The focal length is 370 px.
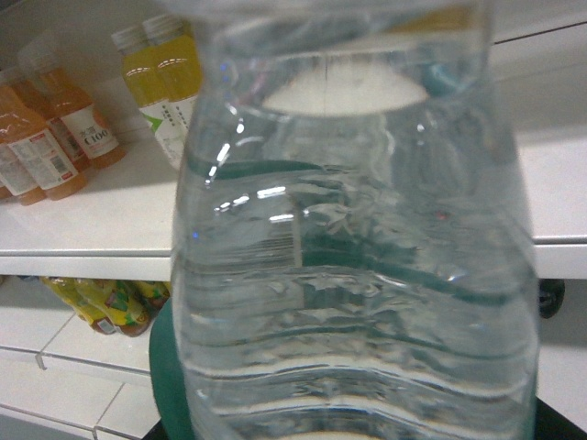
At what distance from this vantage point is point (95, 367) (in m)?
0.705

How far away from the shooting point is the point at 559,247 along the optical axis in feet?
0.787

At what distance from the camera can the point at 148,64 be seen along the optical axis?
43.0 cm

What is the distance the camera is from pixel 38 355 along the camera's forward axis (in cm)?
78.5

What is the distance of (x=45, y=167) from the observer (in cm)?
56.1

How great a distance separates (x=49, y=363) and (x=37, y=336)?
0.097 m

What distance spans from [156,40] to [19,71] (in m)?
0.315

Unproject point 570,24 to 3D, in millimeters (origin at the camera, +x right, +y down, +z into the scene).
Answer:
(316, -241, 428)

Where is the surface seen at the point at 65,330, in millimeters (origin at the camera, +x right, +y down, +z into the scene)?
(-533, 231, 822)

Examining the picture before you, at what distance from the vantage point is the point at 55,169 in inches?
22.39

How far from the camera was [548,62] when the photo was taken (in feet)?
1.461

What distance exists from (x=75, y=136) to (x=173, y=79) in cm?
32.8

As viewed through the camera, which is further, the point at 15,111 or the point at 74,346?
the point at 74,346

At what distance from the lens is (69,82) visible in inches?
23.89

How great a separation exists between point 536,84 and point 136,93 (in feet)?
1.576

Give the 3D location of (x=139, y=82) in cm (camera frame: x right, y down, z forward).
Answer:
(-19.7, -17.8, 44.4)

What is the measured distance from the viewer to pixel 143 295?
73.5 cm

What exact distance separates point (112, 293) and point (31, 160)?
0.258 meters

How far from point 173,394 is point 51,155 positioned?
2.001 feet
